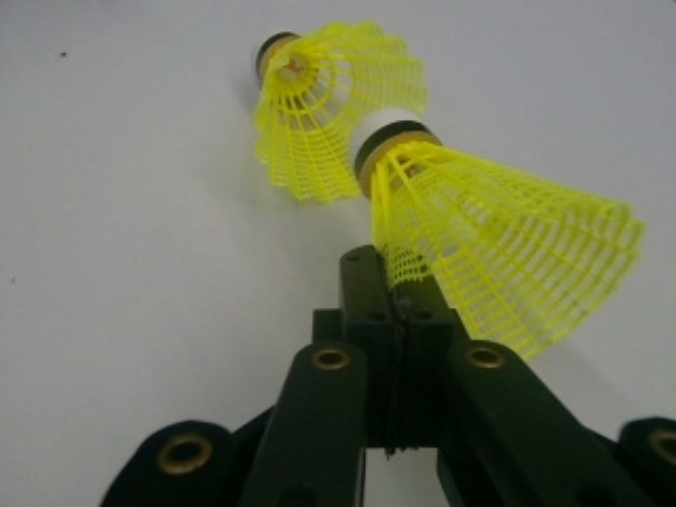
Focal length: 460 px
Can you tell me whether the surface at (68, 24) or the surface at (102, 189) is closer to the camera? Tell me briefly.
That would be the surface at (102, 189).
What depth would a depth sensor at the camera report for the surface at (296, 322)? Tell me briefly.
14.7 cm or so.
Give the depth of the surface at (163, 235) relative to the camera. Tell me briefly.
I'd say 15.8 cm.
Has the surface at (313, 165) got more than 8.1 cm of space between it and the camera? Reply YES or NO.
YES.
